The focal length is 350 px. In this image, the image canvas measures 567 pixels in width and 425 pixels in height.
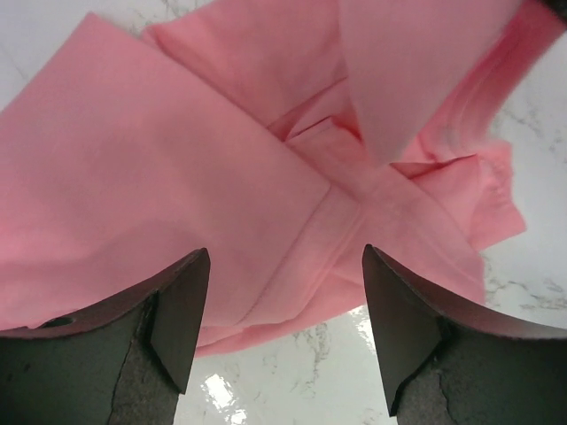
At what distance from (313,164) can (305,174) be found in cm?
1.0

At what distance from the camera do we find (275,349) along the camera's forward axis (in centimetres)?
23.0

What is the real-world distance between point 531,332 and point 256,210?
16.9 centimetres

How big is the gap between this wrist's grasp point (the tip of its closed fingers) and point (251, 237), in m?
0.072

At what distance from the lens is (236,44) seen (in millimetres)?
224

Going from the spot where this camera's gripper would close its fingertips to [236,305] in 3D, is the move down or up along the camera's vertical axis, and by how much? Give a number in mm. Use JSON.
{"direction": "down", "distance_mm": 37}

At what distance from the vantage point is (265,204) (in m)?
0.219

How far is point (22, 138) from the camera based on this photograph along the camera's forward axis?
203 millimetres

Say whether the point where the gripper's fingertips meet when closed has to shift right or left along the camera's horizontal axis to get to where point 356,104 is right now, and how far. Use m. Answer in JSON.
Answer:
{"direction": "right", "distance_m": 0.033}

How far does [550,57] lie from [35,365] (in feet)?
1.160

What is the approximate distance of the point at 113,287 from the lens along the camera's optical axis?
8.26 inches

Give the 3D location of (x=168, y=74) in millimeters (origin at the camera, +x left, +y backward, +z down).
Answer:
(75, -217, -87)

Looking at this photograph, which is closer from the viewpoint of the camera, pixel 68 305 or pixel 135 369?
pixel 135 369

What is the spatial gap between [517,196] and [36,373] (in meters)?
0.301

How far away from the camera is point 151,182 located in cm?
21.4

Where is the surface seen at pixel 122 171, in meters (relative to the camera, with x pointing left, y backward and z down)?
(0.102, -0.212, -0.026)

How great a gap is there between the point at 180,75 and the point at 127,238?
0.107m

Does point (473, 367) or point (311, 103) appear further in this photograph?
point (311, 103)

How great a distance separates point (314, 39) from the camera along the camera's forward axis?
0.233m

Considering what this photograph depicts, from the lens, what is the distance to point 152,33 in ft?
0.706

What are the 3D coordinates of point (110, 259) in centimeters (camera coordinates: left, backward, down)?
(10.9, -21.1, 2.8)

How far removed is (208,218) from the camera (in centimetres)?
21.5

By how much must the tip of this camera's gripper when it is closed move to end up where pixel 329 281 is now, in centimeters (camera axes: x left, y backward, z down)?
(-2.8, -7.7, 2.5)

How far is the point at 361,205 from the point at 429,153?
0.187 ft

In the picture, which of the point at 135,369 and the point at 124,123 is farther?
the point at 124,123
